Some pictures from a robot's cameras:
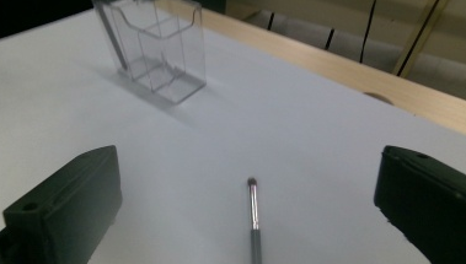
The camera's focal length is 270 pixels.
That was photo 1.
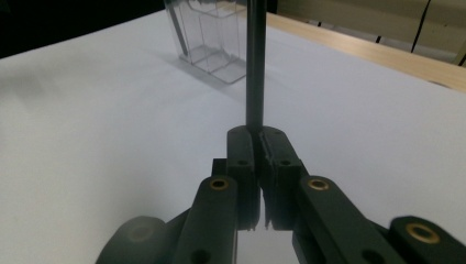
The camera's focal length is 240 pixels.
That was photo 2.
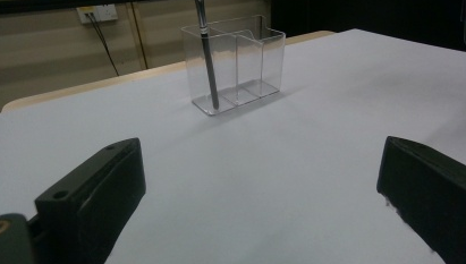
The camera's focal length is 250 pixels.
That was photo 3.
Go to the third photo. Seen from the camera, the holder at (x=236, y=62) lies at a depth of 29.8 centimetres.
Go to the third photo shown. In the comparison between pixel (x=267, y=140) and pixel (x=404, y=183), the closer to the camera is pixel (x=404, y=183).
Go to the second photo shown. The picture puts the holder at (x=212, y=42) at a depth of 28.3 centimetres.
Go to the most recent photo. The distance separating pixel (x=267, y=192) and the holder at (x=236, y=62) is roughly 16.1 centimetres.
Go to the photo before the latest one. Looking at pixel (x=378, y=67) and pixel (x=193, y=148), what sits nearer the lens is pixel (x=193, y=148).
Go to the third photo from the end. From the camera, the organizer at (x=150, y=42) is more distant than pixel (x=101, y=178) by 20.1 centimetres.
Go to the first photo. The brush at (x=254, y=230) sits 21.0 centimetres from the camera.
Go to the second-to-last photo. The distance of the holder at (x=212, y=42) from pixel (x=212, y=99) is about 6.7 centimetres.
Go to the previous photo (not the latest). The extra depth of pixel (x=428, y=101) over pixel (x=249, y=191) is 18.4 centimetres.
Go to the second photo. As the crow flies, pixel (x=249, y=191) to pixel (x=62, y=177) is 22.8 centimetres.
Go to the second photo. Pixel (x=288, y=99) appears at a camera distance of 27.9 centimetres.
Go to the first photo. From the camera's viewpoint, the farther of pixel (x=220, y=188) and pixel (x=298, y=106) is pixel (x=298, y=106).
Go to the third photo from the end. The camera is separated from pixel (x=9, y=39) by 44.5 centimetres.
